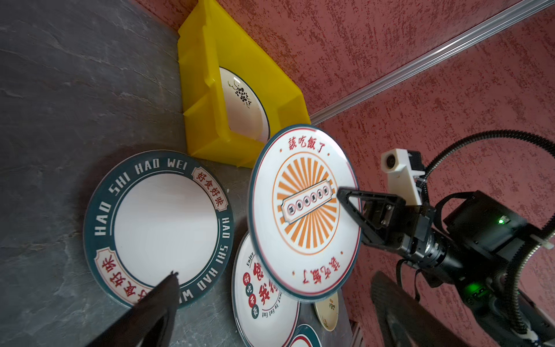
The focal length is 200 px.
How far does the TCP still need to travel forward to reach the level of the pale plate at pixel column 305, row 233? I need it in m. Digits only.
0.105
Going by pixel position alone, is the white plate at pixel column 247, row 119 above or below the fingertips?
above
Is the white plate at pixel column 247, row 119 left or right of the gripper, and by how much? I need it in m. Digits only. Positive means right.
-0.061
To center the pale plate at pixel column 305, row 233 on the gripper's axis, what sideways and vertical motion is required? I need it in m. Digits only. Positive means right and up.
0.034, -0.069
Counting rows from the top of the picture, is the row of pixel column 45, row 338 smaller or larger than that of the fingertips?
larger
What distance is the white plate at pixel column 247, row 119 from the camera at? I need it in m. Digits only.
0.425
